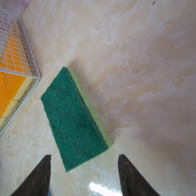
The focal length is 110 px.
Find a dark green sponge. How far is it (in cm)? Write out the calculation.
Location: (73, 119)
Endpoints: (50, 84), (90, 159)
Span in the image = √((90 − 50)² + (159 − 84)²) = 85 px
Real span ≈ 11.2 cm
Distance from the camera = focal length × real span ÷ span in the image = 110 × 11.2 ÷ 85 = 14.5 cm
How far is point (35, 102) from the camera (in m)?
0.23
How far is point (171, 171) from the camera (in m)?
0.10
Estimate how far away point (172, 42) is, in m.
0.10
